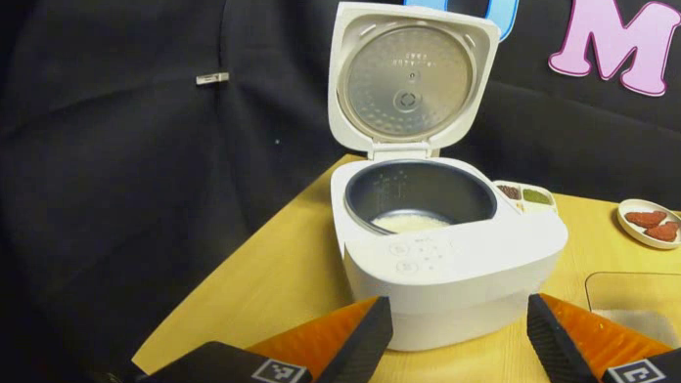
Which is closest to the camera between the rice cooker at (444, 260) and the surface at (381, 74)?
the rice cooker at (444, 260)
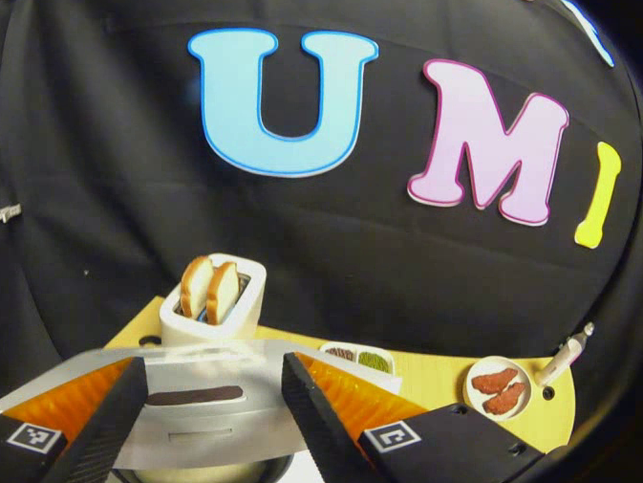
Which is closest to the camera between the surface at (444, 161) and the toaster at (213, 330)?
the toaster at (213, 330)
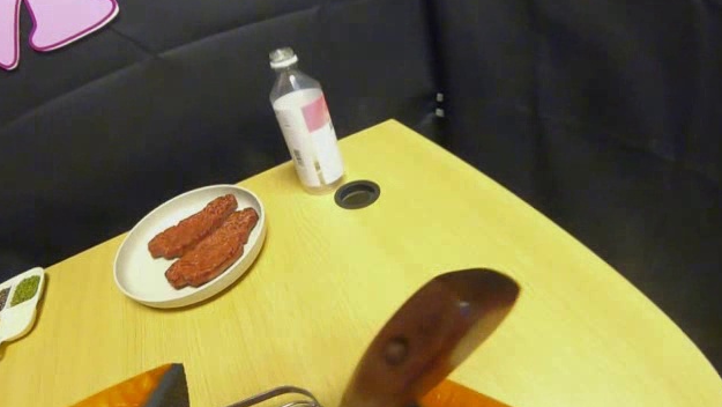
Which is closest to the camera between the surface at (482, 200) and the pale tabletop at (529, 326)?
the pale tabletop at (529, 326)
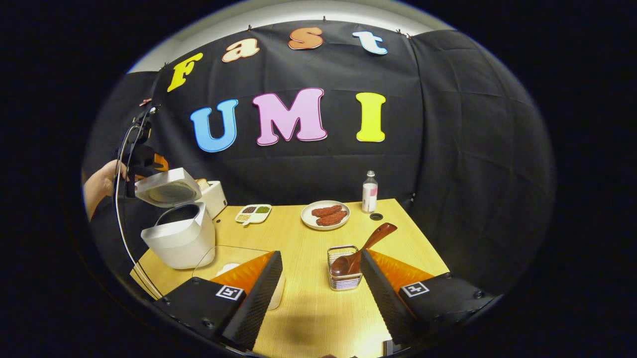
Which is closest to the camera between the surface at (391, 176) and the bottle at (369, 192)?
the bottle at (369, 192)
